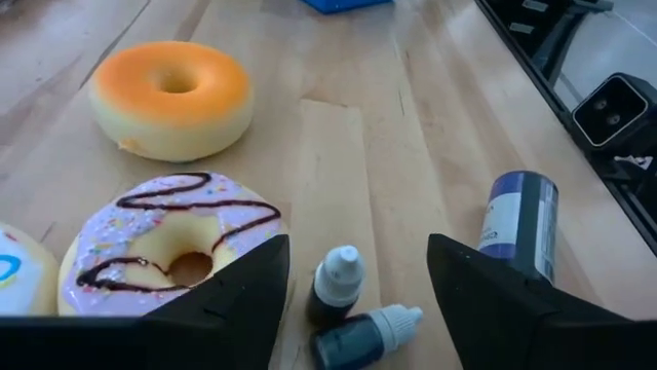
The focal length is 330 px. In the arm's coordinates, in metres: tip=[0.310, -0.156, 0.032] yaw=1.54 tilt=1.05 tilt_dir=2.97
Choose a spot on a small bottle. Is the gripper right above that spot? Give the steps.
Small bottle: pixel (341, 268)
Going straight down, the gripper lands at: (360, 249)
Error right in the image ≈ -0.006 m
Error up in the image ≈ -0.006 m
Image right, in the arm's axes = (cos(yaw), sin(yaw)) = (cos(1.54), sin(1.54)) = (0.031, 1.000)
Image up, in the arm's axes = (-sin(yaw), cos(yaw)) = (-1.000, 0.031)
Move = error right · image right + error up · image up = -0.006 · (0.031, 1.000) + (-0.006) · (-1.000, 0.031) = (0.006, -0.006) m
New position = tip + move = (0.310, -0.156) + (0.006, -0.006) = (0.316, -0.162) m
Length of the move = √(0.006² + (-0.006)²) = 0.008 m
Lined up (within 0.02 m)? 0.008 < 0.02, so yes
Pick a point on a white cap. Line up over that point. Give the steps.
White cap: pixel (395, 319)
Going straight down, the gripper lands at: (360, 249)
Error right in the image ≈ 0.023 m
Error up in the image ≈ -0.011 m
Image right, in the arm's axes = (cos(yaw), sin(yaw)) = (cos(1.54), sin(1.54)) = (0.031, 1.000)
Image up, in the arm's axes = (-sin(yaw), cos(yaw)) = (-1.000, 0.031)
Move = error right · image right + error up · image up = 0.023 · (0.031, 1.000) + (-0.011) · (-1.000, 0.031) = (0.012, 0.023) m
New position = tip + move = (0.310, -0.156) + (0.012, 0.023) = (0.322, -0.133) m
Length of the move = √(0.012² + 0.023²) = 0.026 m
Lined up before moving (within 0.02 m)? 0.026 ≥ 0.02, so no
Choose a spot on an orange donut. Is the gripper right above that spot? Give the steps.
Orange donut: pixel (177, 96)
Going straight down, the gripper lands at: (360, 249)
Error right in the image ≈ -0.085 m
Error up in the image ≈ 0.088 m
Image right, in the arm's axes = (cos(yaw), sin(yaw)) = (cos(1.54), sin(1.54)) = (0.031, 1.000)
Image up, in the arm's axes = (-sin(yaw), cos(yaw)) = (-1.000, 0.031)
Move = error right · image right + error up · image up = -0.085 · (0.031, 1.000) + 0.088 · (-1.000, 0.031) = (-0.091, -0.082) m
New position = tip + move = (0.310, -0.156) + (-0.091, -0.082) = (0.219, -0.238) m
Length of the move = √((-0.091)² + (-0.082)²) = 0.122 m
Lined up (within 0.02 m)? 0.122 ≥ 0.02, so no
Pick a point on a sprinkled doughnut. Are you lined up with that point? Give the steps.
Sprinkled doughnut: pixel (188, 212)
Going straight down, the gripper lands at: (360, 249)
Error right in the image ≈ -0.062 m
Error up in the image ≈ 0.019 m
Image right, in the arm's axes = (cos(yaw), sin(yaw)) = (cos(1.54), sin(1.54)) = (0.031, 1.000)
Image up, in the arm's axes = (-sin(yaw), cos(yaw)) = (-1.000, 0.031)
Move = error right · image right + error up · image up = -0.062 · (0.031, 1.000) + 0.019 · (-1.000, 0.031) = (-0.021, -0.061) m
New position = tip + move = (0.310, -0.156) + (-0.021, -0.061) = (0.289, -0.217) m
Length of the move = √((-0.021)² + (-0.061)²) = 0.065 m
Lined up (within 0.02 m)? 0.065 ≥ 0.02, so no
